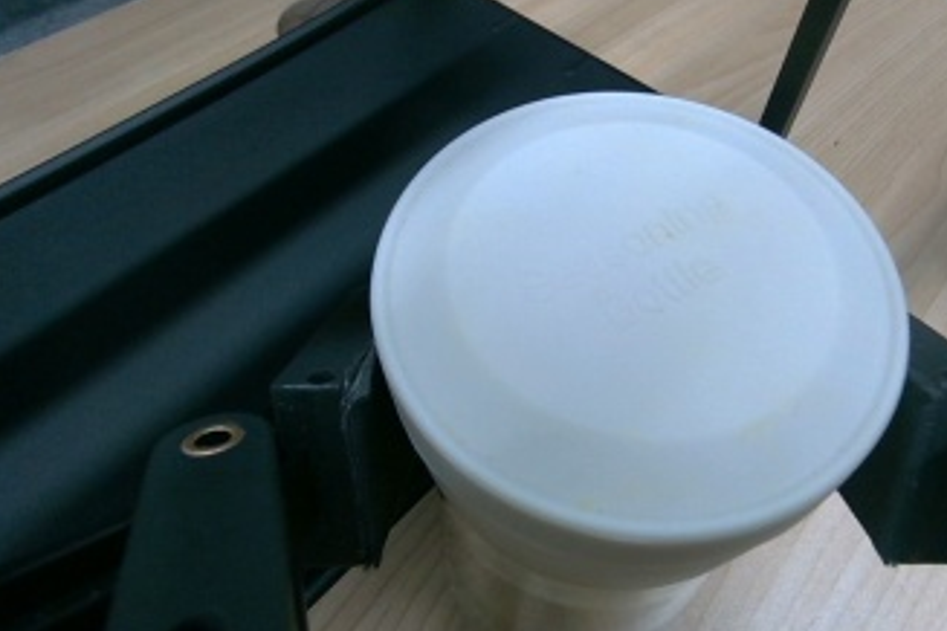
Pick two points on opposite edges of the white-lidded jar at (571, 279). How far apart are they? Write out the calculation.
True size ≈ 6.1 cm
Edges: (462, 136), (769, 536)
Apparent size = √((769 - 462)² + (536 - 136)²) = 504 px
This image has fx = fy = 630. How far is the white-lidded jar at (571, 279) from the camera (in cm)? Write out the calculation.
Depth = focal length · true size / apparent size = 630 · 6.1 / 504 = 7.6 cm
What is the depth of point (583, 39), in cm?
32.4
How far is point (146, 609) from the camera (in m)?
0.049
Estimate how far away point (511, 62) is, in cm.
30.6
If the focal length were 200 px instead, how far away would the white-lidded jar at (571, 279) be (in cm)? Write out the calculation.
Depth = focal length · true size / apparent size = 200 · 6.1 / 504 = 2.4 cm
